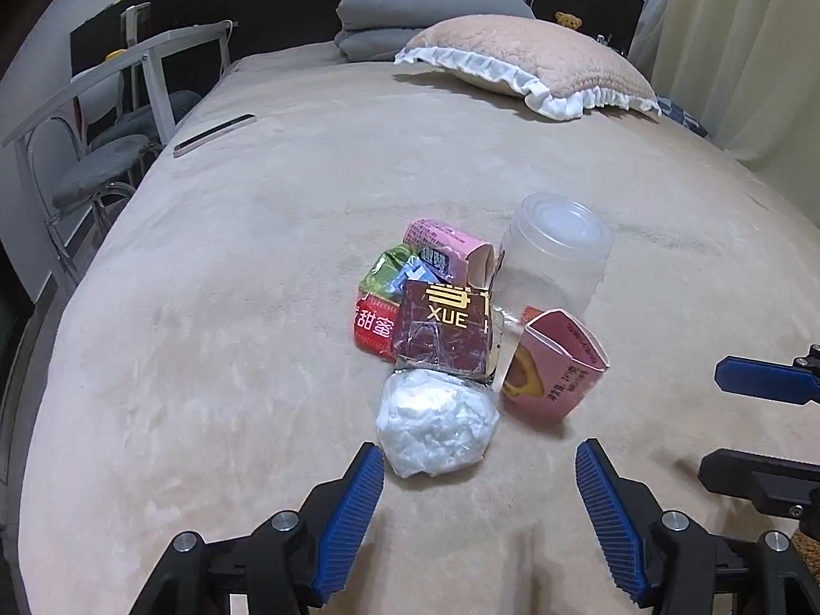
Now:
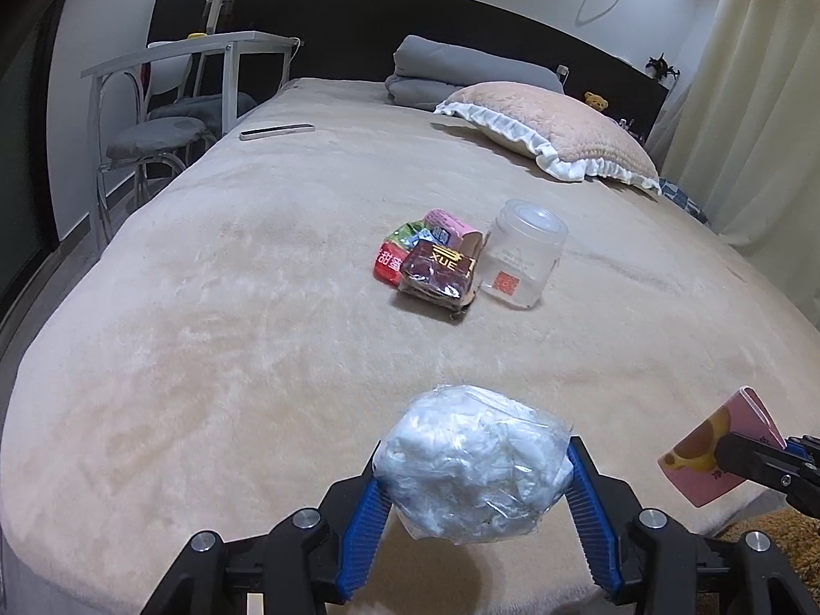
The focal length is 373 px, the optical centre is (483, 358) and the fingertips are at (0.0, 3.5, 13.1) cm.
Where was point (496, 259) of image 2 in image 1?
[516, 270]
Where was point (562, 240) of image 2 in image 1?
[606, 254]
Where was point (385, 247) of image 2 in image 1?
[364, 304]
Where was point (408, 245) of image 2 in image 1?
[394, 293]
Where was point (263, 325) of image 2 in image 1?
[234, 480]
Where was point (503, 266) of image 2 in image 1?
[527, 283]
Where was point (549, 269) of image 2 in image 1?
[591, 288]
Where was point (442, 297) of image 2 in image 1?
[459, 375]
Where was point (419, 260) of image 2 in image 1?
[416, 328]
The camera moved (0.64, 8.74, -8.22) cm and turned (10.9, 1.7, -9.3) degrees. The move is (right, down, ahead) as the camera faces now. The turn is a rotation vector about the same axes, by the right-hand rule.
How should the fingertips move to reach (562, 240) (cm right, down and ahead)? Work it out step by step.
Same point in image 1: (606, 254)
Lens distortion: small
Without the rotation = (606, 254) rotated by (-10.9, -1.7, 9.3) degrees = (599, 347)
Shift in y = 347 - 240 = 107 px
Pixels from centre = 347 - 358 = -11 px
Depth = (focal length × move down - pixels from centre × move ahead) / shift = (373 × 8.74 - (-11) × (-8.22)) / 107 = (3260.02 - 90.42) / 107 = 3169.6 / 107 = 29.6 cm
Right of the camera ≈ 6.6 cm
Down from the camera ≈ -9.8 cm
Offset = (right, down, depth) - fingertips = (6.6, -9.8, 29.6) - (0.0, 3.5, 13.1) = (6.6, -13.3, 16.5) cm
Between the fingers? no
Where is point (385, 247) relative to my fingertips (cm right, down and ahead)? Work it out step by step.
Same point in image 1: (364, 304)
Lens distortion: small
Without the rotation = (364, 304) rotated by (-10.9, -1.7, 9.3) degrees = (358, 356)
Shift in y = 356 - 247 = 109 px
Pixels from centre = 356 - 358 = -2 px
Depth = (focal length × move down - pixels from centre × move ahead) / shift = (373 × 8.74 - (-2) × (-8.22)) / 109 = (3260.02 - 16.44) / 109 = 3243.58 / 109 = 29.8 cm
Right of the camera ≈ -8.2 cm
Down from the camera ≈ -9.3 cm
Offset = (right, down, depth) - fingertips = (-8.2, -9.3, 29.8) - (0.0, 3.5, 13.1) = (-8.2, -12.8, 16.7) cm
Between the fingers? no
